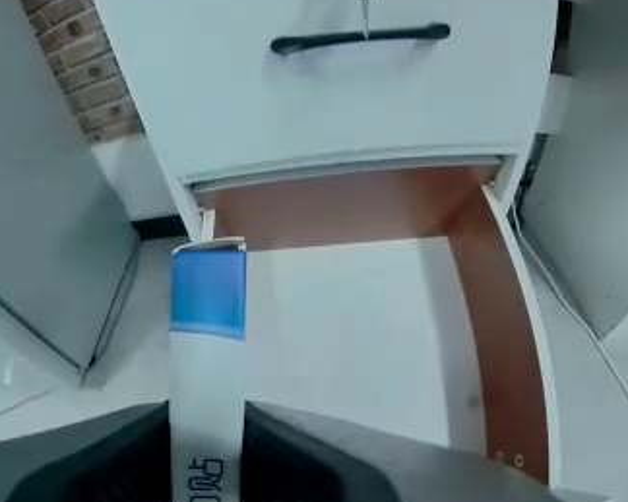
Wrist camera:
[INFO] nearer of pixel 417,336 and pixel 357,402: Pixel 357,402
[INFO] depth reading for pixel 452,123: 247 mm
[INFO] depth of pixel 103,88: 600 mm
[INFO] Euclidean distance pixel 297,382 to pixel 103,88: 857 mm
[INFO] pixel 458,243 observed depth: 395 mm
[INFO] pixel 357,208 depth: 346 mm
